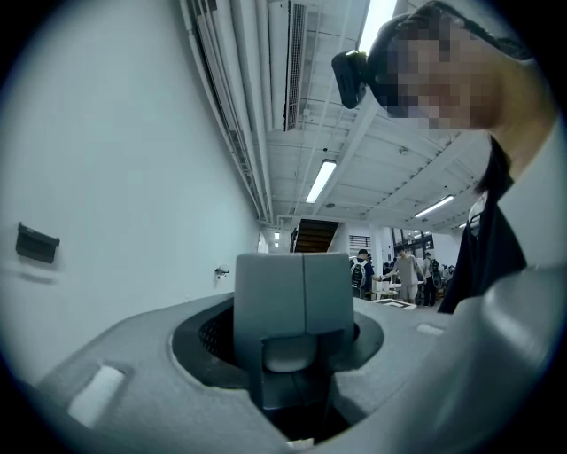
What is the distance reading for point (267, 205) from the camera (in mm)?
3127

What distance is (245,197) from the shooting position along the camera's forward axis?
268.5 cm

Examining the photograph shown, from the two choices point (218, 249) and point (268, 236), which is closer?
point (218, 249)

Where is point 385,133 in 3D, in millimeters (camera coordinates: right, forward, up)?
(1434, 1300, 1224)

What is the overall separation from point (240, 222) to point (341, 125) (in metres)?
2.247

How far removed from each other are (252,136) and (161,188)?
126.1 cm

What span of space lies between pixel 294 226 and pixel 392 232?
3569 millimetres

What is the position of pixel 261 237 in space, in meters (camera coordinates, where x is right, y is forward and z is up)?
(-0.515, 4.102, -0.380)

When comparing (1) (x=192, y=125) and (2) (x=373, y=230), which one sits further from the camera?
(2) (x=373, y=230)

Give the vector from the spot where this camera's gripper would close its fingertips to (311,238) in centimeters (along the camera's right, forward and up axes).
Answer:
(99.8, 391.4, -35.1)

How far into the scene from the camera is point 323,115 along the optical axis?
1.117 metres

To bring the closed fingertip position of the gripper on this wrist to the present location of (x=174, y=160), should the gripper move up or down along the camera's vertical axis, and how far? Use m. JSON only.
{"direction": "up", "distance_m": 0.526}

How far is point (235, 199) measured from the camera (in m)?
2.128

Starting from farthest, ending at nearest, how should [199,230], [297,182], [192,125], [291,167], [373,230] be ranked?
[373,230] > [297,182] > [291,167] > [199,230] > [192,125]

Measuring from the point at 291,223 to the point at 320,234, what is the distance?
0.929 metres

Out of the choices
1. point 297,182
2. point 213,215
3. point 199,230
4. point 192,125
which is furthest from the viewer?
point 297,182

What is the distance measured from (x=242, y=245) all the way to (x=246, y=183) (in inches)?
49.80

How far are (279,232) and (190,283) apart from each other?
10.294 feet

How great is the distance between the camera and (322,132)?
153.2 centimetres

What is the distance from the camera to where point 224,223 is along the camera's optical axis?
71.10 inches

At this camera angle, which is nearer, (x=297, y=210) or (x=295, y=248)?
(x=297, y=210)

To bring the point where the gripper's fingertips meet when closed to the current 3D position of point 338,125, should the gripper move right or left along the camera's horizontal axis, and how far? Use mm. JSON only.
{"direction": "right", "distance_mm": 759}

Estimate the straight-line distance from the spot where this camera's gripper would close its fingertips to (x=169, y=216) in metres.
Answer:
1.078

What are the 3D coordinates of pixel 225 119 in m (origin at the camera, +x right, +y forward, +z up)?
(-0.589, 1.211, 1.178)

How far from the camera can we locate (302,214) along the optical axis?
3.689 metres

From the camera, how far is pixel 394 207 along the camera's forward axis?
2.857 m

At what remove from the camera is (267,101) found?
1021mm
